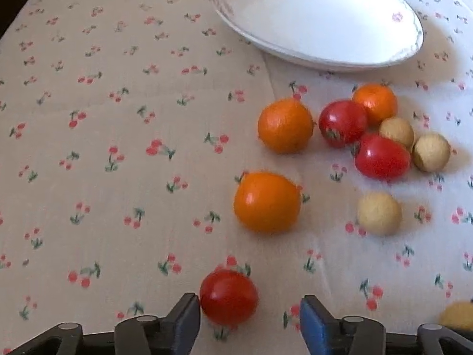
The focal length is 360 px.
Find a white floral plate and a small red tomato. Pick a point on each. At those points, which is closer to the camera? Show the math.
White floral plate: at (315, 17), depth ≈ 29.6 cm
Small red tomato: at (228, 296), depth ≈ 15.8 cm
Compare the depths: 15.8 < 29.6
Closer: small red tomato
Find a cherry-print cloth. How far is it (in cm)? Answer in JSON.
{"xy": [85, 145], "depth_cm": 21.7}
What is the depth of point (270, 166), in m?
0.225
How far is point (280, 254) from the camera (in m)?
0.200
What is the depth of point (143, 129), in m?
0.228
